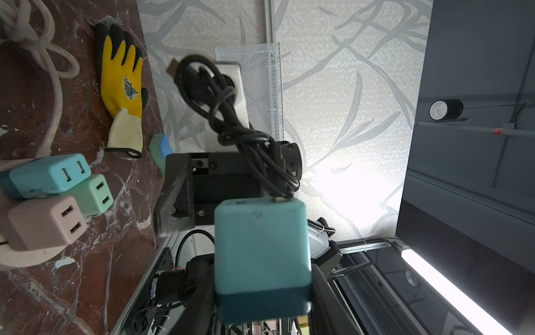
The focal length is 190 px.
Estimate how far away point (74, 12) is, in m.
0.296
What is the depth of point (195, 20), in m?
0.572
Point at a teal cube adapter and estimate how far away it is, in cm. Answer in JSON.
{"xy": [262, 277], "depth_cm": 7.4}
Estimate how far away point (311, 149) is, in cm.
73.1
